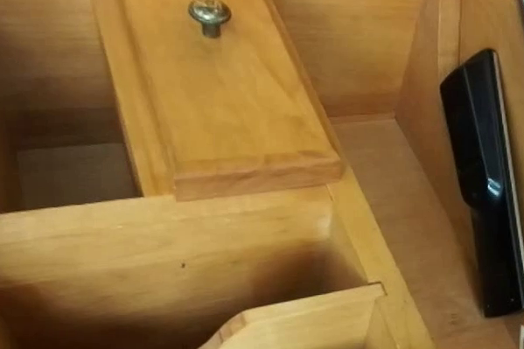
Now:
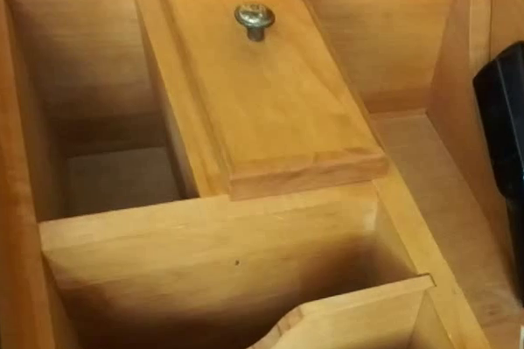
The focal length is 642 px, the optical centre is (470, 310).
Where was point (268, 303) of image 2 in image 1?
[218, 307]
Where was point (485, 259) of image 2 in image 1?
[448, 267]
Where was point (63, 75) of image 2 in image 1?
[12, 66]
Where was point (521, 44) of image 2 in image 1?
[489, 51]
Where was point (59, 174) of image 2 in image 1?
[3, 168]
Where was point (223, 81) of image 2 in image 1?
[174, 78]
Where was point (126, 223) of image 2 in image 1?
[62, 221]
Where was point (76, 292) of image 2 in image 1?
[8, 292]
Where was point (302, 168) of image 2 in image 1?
[252, 170]
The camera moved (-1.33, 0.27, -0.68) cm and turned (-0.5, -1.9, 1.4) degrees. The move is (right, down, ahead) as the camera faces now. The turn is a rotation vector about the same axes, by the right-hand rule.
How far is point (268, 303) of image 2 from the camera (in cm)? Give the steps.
Match in image 1: (218, 307)
Lens distortion: small
With the camera's turn undone = (218, 307) rotated by (0.5, 1.9, -1.4) degrees = (242, 307)
Disparity in x = 242 - 268 = -26 px
Pixels from centre = 242 - 470 = -228 px
Depth = (focal length * move right - pixels from centre * move ahead) / disparity = (642 * (-1.33) - (-228) * (-0.68)) / (-26) = (-853.86 - 155.04) / (-26) = -1008.9 / (-26) = 38.8 cm
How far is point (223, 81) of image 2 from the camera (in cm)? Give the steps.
Match in image 1: (174, 78)
Lens distortion: small
With the camera's turn undone = (174, 78) rotated by (0.5, 1.9, -1.4) degrees = (193, 82)
Disparity in x = 193 - 223 = -30 px
Pixels from centre = 193 - 470 = -277 px
Depth = (focal length * move right - pixels from centre * move ahead) / disparity = (642 * (-1.33) - (-277) * (-0.68)) / (-30) = (-853.86 - 188.36) / (-30) = -1042.22 / (-30) = 34.7 cm
